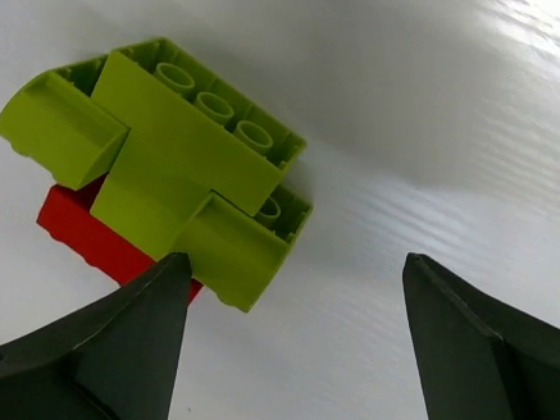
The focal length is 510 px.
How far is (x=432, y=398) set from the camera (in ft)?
0.395

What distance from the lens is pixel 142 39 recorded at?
17.7 cm

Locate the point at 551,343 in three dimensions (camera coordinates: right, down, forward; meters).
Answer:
(0.044, 0.022, 0.080)

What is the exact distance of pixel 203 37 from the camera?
0.171m

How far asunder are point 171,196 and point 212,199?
13 millimetres

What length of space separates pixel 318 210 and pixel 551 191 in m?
0.079

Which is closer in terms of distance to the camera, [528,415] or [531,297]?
[528,415]

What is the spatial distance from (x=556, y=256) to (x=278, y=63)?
11.5 centimetres

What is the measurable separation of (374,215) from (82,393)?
122 millimetres

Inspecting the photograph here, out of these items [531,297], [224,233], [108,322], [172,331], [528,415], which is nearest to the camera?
[528,415]

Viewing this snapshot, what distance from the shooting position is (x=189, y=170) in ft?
0.498

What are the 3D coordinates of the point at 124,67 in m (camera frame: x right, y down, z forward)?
(-0.045, -0.041, 0.146)

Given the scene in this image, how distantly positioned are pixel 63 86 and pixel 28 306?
147mm

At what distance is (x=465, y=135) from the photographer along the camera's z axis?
0.160 meters

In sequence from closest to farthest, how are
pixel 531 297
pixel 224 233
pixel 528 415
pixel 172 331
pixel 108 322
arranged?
pixel 528 415
pixel 108 322
pixel 172 331
pixel 224 233
pixel 531 297

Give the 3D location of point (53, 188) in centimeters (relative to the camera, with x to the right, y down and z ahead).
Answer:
(-7.5, -0.7, 16.9)

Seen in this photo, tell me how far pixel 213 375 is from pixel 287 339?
4.5cm

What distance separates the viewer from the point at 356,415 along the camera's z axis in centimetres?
22.2

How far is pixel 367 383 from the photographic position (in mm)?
213

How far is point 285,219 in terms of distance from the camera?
0.175 meters

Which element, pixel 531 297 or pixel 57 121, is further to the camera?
pixel 531 297

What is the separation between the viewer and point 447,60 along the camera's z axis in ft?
0.498

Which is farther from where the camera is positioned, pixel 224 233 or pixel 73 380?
pixel 224 233
